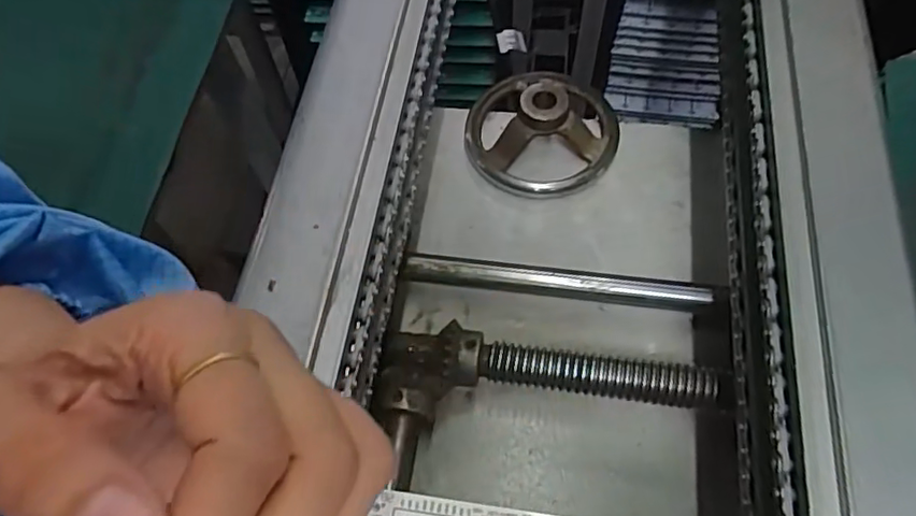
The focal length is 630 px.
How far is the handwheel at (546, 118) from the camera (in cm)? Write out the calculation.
Opposite edges: (463, 134), (619, 134)
Real size ≈ 9.5 cm
Size in pixels = 619 − 463 = 156 px
Depth = focal length × real size / size in pixels = 630 × 9.5 / 156 = 38.4 cm
